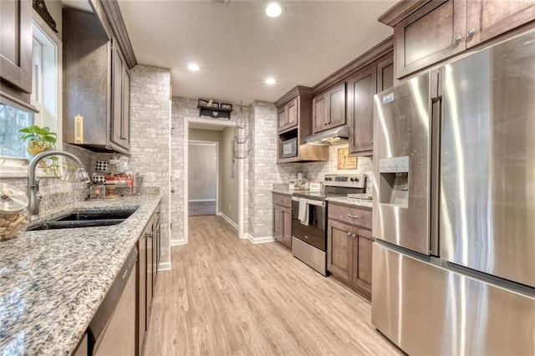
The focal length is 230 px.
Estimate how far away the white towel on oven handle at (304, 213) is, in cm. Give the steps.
Edges: (303, 198), (303, 224)
Actual size ≈ 34.7 cm
Size in the image = 224 − 198 = 26 px
Depth = focal length × actual size ÷ size in the image = 230 × 34.7 ÷ 26 = 307.0 cm
